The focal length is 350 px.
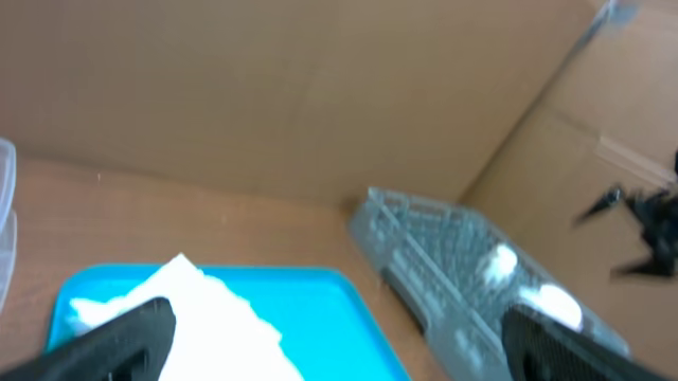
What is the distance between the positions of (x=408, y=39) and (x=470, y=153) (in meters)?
0.43

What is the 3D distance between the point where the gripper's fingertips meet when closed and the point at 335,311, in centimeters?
48.3

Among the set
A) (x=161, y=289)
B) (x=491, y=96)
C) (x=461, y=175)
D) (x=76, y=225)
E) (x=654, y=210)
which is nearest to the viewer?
(x=161, y=289)

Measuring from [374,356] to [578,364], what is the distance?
19.36 inches

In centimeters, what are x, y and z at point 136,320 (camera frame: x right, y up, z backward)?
(-4.6, -2.9, -7.7)

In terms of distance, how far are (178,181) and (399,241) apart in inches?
17.46

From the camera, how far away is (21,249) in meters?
0.39

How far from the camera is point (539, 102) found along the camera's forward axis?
98.0 cm

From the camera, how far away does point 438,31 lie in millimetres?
689

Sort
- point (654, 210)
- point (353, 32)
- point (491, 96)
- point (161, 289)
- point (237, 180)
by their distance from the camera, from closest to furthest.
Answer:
point (161, 289)
point (654, 210)
point (353, 32)
point (237, 180)
point (491, 96)

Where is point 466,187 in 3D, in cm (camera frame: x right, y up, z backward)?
(39.0, 1.2, -106.8)

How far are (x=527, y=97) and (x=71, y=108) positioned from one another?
1.02 meters

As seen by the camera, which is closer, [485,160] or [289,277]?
[289,277]

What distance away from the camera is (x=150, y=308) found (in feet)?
0.27

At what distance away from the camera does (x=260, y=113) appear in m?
0.63

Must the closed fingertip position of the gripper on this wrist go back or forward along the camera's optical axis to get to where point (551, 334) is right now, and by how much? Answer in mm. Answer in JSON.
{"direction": "back", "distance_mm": 21}

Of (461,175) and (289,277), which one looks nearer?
(289,277)

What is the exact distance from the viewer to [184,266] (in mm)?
455

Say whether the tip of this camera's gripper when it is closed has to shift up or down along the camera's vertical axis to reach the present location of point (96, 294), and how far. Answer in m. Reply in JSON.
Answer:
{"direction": "down", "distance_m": 0.082}

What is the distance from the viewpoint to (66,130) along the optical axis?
0.52 metres

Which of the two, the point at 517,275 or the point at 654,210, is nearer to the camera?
the point at 654,210

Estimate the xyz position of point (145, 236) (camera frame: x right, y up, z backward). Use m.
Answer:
(-0.282, -0.065, -0.494)

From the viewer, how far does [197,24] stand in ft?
1.66

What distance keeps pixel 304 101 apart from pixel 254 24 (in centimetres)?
16.2

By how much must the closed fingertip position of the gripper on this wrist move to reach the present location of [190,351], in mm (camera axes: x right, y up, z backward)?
(-159, -136, -266)

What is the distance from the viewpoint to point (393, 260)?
2.278 feet

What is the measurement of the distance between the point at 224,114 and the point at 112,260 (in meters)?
0.29
